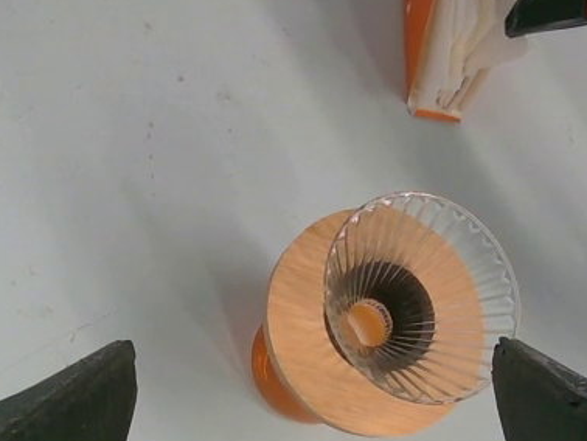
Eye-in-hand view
Query: How far off is the surface at 364,399 from the surface at 547,404? A rough figure will do. Tell me briefly.
Result: Best guess: 7 in.
Query: Please tell me the depth of the surface at 375,115 as seen from the camera. A rough figure will do. Tell me briefly.
Result: About 21 in from the camera.
Query: Compare the surface at 364,399 with the surface at 547,404: which one is closer to the camera? Answer in a sentence.
Result: That's the surface at 547,404.
Query: From this vantage point, how far off is the surface at 83,235? A rough figure will do. Tell me briefly.
Result: About 17 in from the camera.
Query: How far away does the surface at 294,289 sit from the point where this was shot? A rough figure will do. Tell me briefly.
Result: Around 12 in.
Query: Give the depth of the surface at 584,86 relative to the camera. A rough figure will do. Tell me briefly.
Result: Depth: 24 in.
